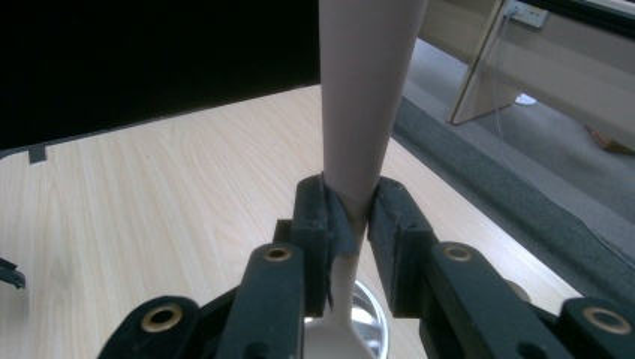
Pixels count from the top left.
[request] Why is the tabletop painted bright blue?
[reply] The tabletop isn't blue; it has a light wood-grain finish.
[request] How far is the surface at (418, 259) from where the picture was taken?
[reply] 7.7 cm
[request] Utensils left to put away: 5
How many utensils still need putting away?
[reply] There are 5 utensils left to put away.
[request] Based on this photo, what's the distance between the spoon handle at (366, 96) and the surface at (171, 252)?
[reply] 40.1 cm
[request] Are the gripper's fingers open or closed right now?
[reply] Closed around a pale handle
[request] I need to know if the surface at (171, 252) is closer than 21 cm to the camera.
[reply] no
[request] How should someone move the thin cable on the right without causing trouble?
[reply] Lift it gently and avoid tugging, so it doesn't strain whatever it's connected to.
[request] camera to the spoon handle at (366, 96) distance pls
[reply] 7.1 cm
